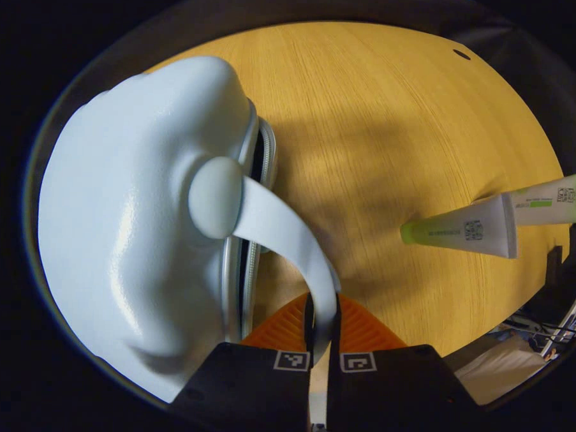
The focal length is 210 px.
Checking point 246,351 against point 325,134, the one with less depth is point 246,351.
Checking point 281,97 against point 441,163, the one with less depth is point 441,163.
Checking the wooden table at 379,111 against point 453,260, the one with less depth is point 453,260.
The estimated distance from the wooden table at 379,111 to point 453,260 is 21.5 centimeters.
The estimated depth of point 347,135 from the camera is 19.4 centimeters.
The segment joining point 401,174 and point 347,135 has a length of 7.4 centimeters.
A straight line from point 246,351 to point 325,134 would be 21.6 centimeters long.
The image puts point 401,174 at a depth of 18.3 centimeters.
